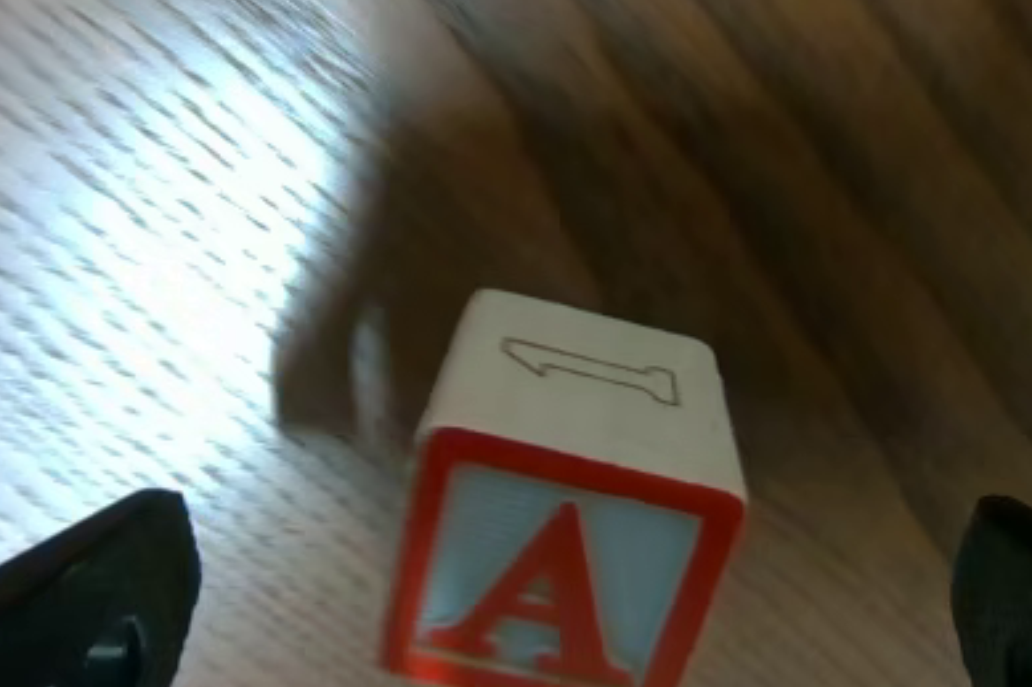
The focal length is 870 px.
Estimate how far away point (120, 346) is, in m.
0.108
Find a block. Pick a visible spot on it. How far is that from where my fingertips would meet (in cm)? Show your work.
Where the fingertips would meet: pixel (557, 539), depth ≈ 9.5 cm
Block: pixel (574, 515), depth ≈ 7.8 cm
Forward = object depth - fingertip depth = 7.8 - 9.5 = -1.7 cm
Right of the fingertips ≈ 0.2 cm
Down from the fingertips ≈ -0.8 cm
Straight-line distance = sqrt(forward^2 + right^2 + down^2) = sqrt((-1.7)^2 + 0.2^2 + (-0.8)^2) = 1.9 cm
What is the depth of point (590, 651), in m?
0.083
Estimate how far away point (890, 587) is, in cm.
11.6
